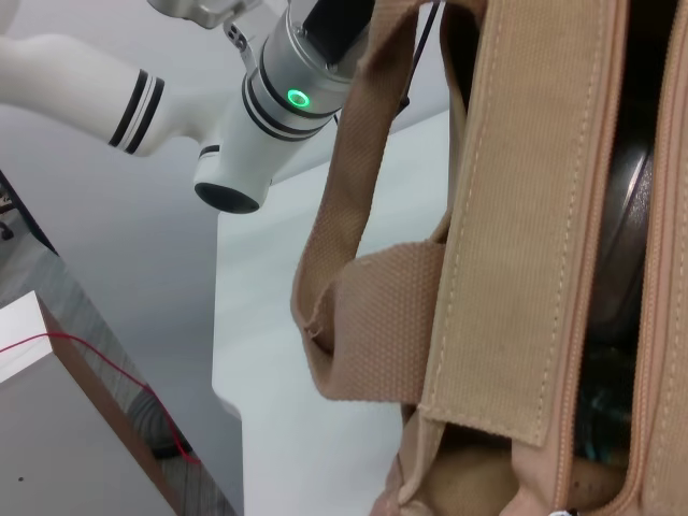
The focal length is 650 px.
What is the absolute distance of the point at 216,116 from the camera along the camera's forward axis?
1.579ft

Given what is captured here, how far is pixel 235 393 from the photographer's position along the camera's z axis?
49.2 cm

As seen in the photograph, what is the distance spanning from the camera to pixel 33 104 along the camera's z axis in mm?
453

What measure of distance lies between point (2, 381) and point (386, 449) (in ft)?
2.86

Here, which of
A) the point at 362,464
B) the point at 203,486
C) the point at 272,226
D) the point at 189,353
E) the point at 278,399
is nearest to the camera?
the point at 362,464

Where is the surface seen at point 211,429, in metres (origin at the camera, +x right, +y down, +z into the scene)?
(-0.223, 0.271, 1.041)

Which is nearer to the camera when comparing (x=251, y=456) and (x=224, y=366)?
(x=251, y=456)

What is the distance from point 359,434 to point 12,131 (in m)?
0.61

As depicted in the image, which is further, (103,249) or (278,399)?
(103,249)

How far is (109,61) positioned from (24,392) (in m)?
0.80

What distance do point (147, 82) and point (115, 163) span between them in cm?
40.7

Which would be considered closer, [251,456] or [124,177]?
[251,456]

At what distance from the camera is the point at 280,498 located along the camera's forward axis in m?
0.39

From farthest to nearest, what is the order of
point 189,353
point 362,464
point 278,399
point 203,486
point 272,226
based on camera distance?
1. point 203,486
2. point 189,353
3. point 272,226
4. point 278,399
5. point 362,464

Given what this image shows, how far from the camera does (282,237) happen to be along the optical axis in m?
0.71

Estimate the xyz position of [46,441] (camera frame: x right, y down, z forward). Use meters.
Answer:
(-0.517, 0.309, 1.116)

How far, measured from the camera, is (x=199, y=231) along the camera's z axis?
0.88 m

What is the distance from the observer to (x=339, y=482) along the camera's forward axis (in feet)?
1.25

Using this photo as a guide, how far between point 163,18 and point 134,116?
37.4 centimetres

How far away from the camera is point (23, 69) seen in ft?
1.43

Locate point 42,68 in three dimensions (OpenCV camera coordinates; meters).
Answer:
(-0.207, -0.128, 0.440)

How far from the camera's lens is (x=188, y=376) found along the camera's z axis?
991 mm

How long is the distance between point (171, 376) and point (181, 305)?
0.13 metres
